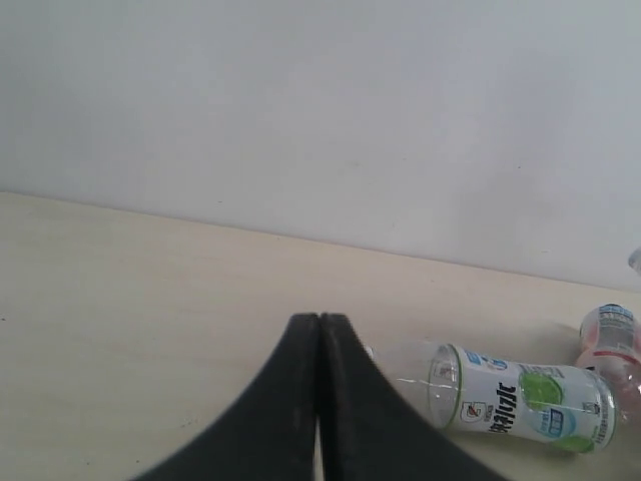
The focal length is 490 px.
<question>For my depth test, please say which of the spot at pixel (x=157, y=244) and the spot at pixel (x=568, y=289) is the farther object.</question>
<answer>The spot at pixel (x=568, y=289).</answer>
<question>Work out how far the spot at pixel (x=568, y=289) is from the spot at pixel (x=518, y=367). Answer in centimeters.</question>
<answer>41.5 cm.</answer>
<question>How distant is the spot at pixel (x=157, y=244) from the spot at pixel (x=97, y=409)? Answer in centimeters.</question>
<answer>26.9 cm.</answer>
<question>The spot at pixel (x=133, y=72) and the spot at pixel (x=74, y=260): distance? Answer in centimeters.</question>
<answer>23.2 cm.</answer>
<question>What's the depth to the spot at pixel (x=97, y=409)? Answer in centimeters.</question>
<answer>36.4 cm.</answer>
